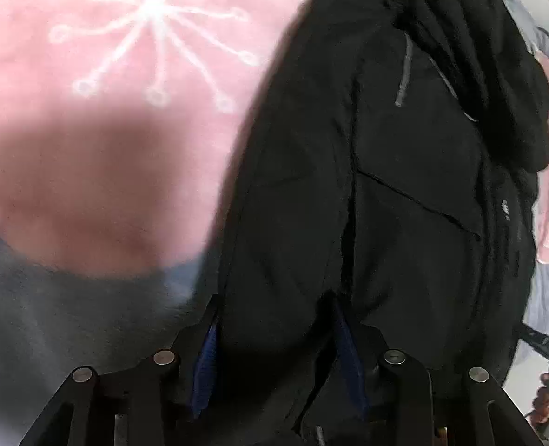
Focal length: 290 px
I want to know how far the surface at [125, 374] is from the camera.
The surface at [125, 374] has a depth from the camera of 7.0 centimetres.
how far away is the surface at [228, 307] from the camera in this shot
The camera sees the surface at [228, 307] at a depth of 10.8 centimetres.
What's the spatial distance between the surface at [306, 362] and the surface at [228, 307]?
The segment joining the surface at [306, 362] and the surface at [228, 307] has a length of 4.4 centimetres.
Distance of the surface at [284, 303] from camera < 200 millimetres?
yes
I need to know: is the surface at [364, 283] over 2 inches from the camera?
yes
